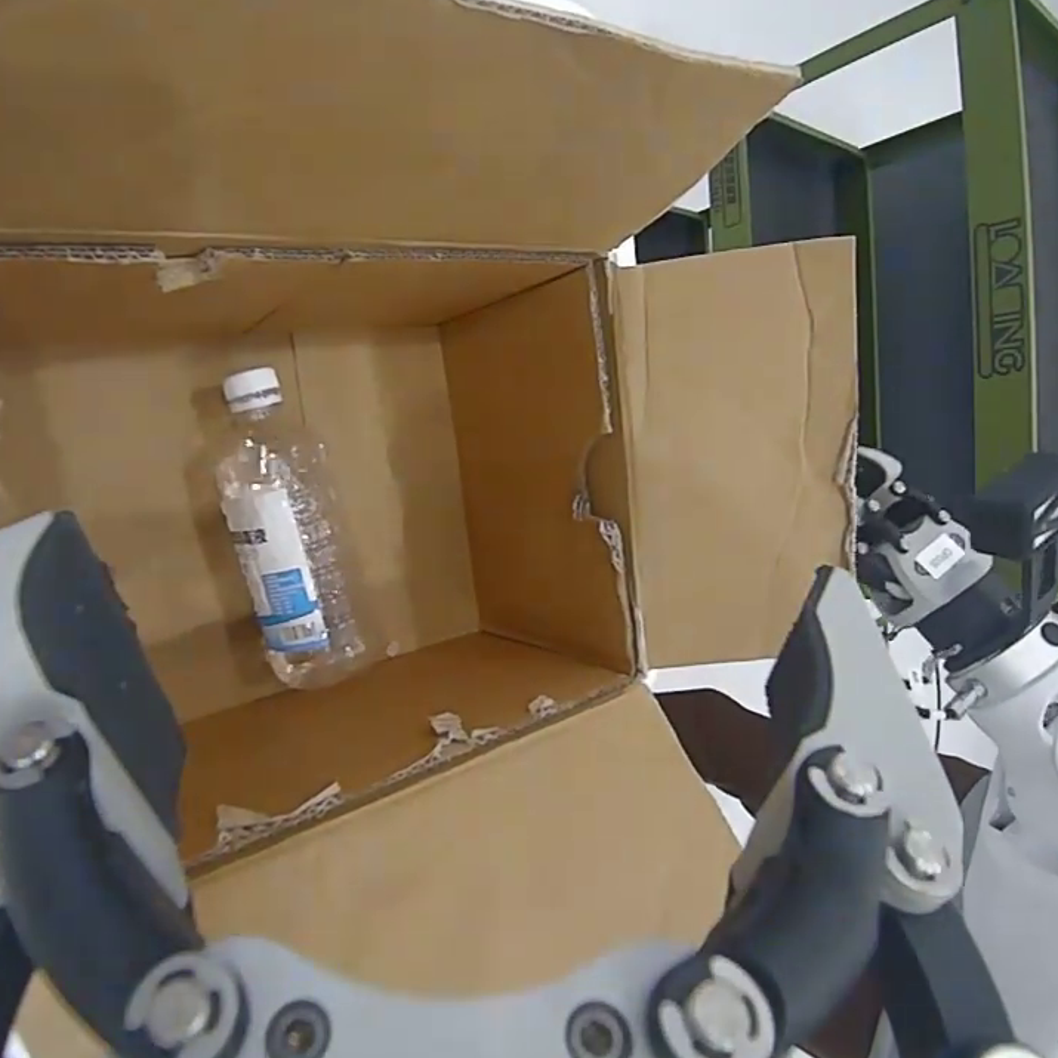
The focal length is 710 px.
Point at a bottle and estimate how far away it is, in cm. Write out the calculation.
Location: (273, 480)
Endpoints: (245, 372), (326, 686)
Span in pixels = √((326 − 245)² + (686 − 372)²) = 324 px
True span ≈ 18.3 cm
Depth = focal length × true span / span in pixels = 710 × 18.3 / 324 = 40.1 cm
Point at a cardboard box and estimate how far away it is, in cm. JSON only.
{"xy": [179, 154], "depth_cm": 21.2}
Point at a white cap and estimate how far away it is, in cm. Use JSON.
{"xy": [246, 392], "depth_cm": 38.4}
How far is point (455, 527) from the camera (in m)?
0.510
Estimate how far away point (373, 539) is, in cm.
47.6
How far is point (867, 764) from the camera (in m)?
0.085
